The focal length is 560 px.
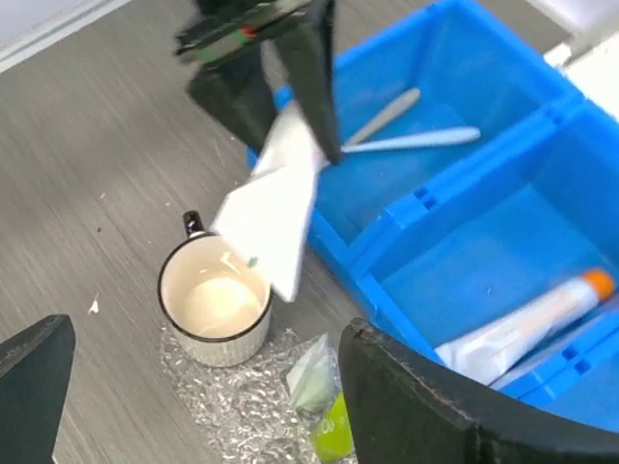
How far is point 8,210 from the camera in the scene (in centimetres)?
53.8

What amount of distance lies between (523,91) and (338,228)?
201mm

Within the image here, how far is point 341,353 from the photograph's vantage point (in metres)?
0.147

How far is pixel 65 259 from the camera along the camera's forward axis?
1.710 ft

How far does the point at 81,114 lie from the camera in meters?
0.597

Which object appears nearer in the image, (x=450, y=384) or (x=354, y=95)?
(x=450, y=384)

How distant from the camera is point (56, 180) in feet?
1.832

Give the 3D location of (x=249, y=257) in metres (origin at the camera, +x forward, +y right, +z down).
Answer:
(0.242, -0.026, 0.011)

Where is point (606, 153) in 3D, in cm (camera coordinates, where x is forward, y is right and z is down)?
(50.8, 23.9, -6.3)

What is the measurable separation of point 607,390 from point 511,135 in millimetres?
232

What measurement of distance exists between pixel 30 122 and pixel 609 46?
595 mm

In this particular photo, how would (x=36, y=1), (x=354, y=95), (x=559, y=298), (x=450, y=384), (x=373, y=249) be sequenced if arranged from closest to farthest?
(x=450, y=384), (x=373, y=249), (x=559, y=298), (x=354, y=95), (x=36, y=1)

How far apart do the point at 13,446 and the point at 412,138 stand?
0.548 m

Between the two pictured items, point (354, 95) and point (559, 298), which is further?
point (354, 95)

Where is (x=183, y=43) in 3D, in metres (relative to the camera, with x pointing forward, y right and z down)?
(0.300, -0.068, -0.101)

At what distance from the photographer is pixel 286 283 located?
0.248 m

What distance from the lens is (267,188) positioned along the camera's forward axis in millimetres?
261

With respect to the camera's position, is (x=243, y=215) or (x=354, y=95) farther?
(x=354, y=95)

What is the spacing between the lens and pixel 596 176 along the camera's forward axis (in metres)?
0.527

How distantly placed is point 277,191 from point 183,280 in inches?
8.29

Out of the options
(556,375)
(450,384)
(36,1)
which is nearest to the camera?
(450,384)

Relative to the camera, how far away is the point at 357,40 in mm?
672

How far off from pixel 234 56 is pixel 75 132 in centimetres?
36.1
